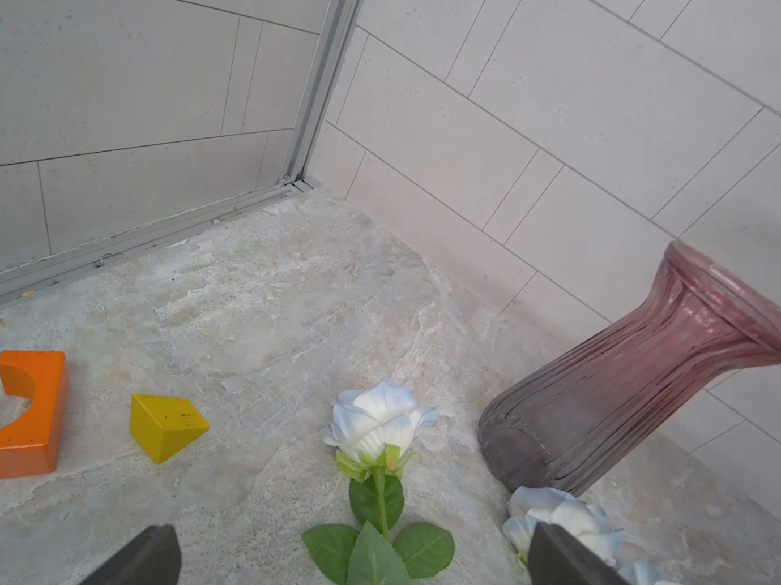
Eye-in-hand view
**Question:** Distance, please: fingertips to the orange block. Report lengths in cm. A rough figure will do.
**Answer:** 20 cm from the fingertips.

**Question:** How far ahead, along the approach direction, is the ribbed purple vase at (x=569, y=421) from the gripper fingers (cm)? A rough figure will do.
**Answer:** Close to 17 cm.

**Question:** Left/right offset of the ribbed purple vase with respect to the end effector (cm)? A rough figure will do.
**Answer:** Maybe 17 cm right.

